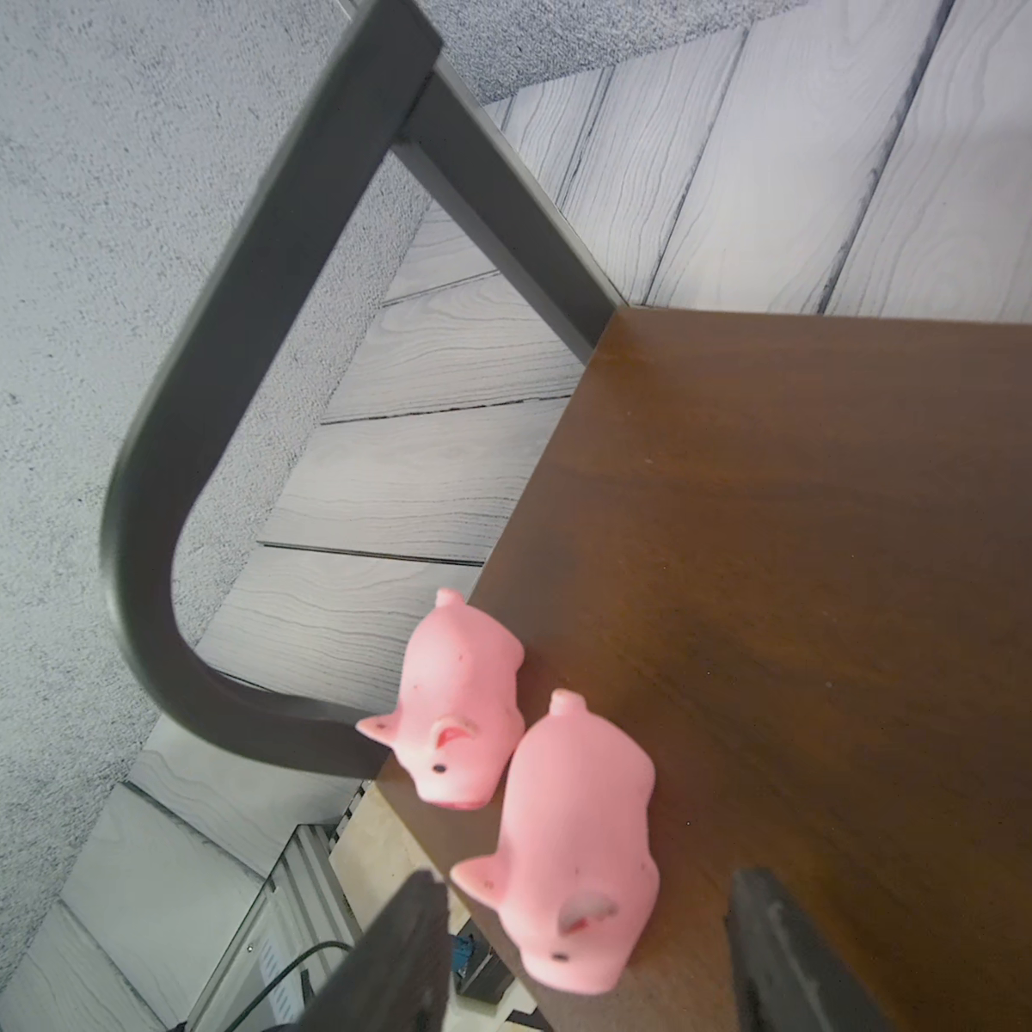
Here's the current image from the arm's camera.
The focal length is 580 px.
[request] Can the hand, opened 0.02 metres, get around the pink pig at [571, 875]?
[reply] no
